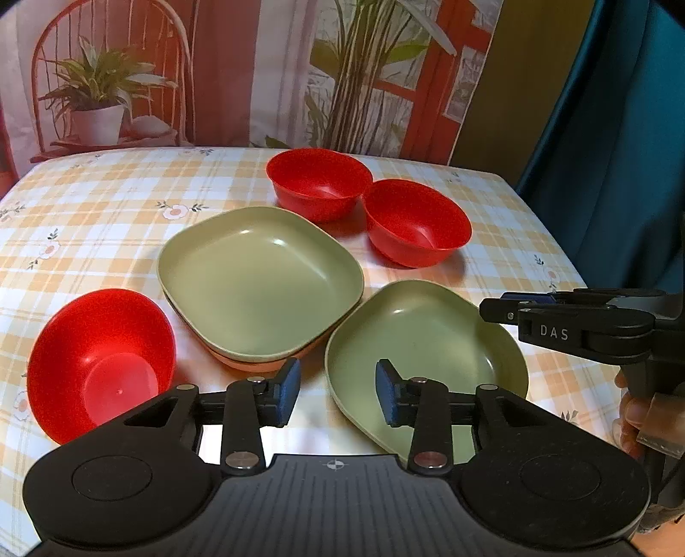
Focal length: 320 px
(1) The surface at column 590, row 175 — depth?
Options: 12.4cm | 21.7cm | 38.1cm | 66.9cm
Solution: 38.1cm
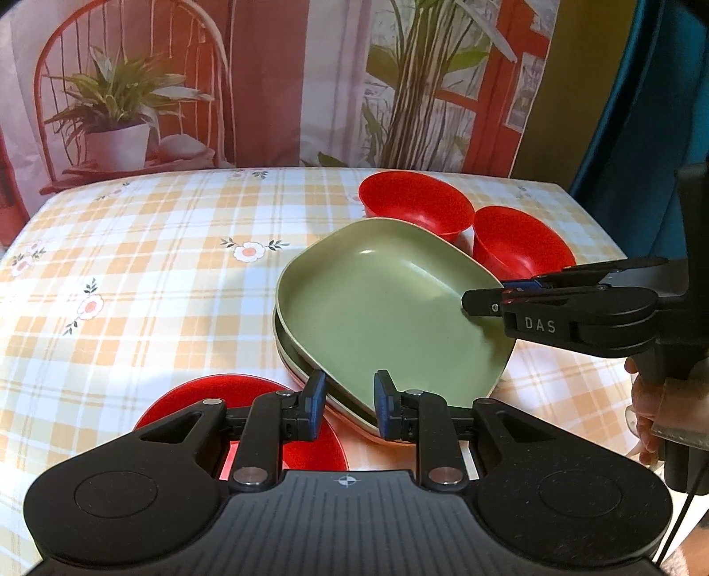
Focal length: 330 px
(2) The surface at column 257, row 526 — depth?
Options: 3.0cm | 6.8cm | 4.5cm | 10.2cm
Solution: 4.5cm
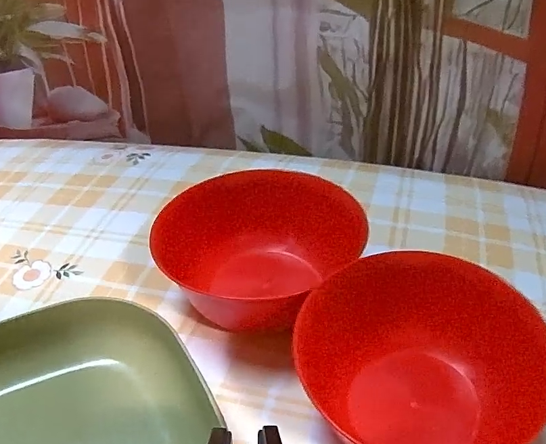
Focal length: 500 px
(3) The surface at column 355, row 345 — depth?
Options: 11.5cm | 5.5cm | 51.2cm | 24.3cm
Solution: 24.3cm
